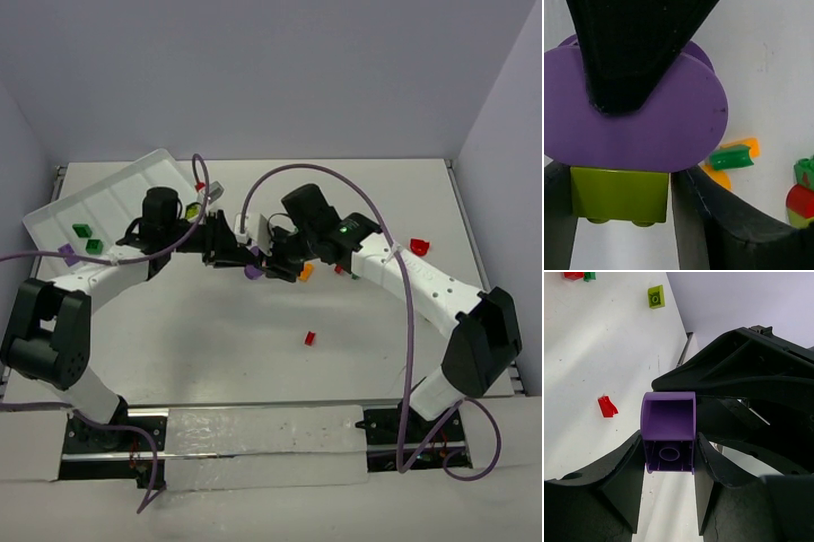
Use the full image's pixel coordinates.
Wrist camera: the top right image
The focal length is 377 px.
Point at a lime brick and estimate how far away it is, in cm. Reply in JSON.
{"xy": [619, 195], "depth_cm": 12.0}
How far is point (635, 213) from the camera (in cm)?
12.2
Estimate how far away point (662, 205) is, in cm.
12.1
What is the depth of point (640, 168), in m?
0.115
